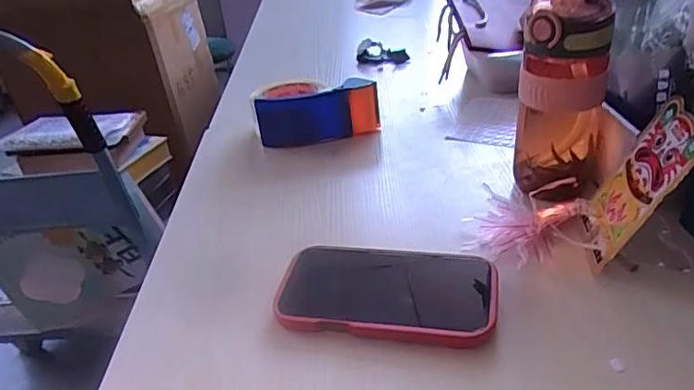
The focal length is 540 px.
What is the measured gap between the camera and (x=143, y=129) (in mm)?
1237

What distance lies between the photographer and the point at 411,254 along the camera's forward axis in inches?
17.13

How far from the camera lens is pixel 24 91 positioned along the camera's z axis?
4.395ft

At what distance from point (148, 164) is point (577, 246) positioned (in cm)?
106.9

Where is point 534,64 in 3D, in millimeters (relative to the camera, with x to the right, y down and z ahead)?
(161, -112, 454)

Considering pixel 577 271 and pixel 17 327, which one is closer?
pixel 577 271

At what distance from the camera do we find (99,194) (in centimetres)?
105.2

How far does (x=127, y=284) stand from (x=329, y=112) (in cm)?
78.0

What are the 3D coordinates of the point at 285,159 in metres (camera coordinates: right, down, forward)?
(-0.075, -0.043, 0.659)

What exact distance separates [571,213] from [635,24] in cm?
24.4

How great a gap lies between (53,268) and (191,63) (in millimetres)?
586

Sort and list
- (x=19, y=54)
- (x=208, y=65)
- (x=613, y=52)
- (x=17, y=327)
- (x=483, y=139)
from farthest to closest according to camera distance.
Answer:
1. (x=208, y=65)
2. (x=17, y=327)
3. (x=19, y=54)
4. (x=483, y=139)
5. (x=613, y=52)

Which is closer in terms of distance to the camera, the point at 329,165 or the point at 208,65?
the point at 329,165

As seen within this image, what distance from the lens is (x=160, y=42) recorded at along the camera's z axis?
1.309 meters

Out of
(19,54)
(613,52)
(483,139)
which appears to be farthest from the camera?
(19,54)

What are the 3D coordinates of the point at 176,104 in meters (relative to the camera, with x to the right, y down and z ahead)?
(-0.453, -0.240, 1.453)

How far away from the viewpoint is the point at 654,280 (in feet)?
1.307

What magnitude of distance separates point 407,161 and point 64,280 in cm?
92.7

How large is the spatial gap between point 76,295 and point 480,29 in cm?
101.0

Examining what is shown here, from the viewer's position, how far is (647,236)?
432 mm

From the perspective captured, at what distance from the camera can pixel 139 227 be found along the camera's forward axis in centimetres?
112.1

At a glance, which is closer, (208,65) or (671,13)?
(671,13)

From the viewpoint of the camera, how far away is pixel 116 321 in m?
1.235
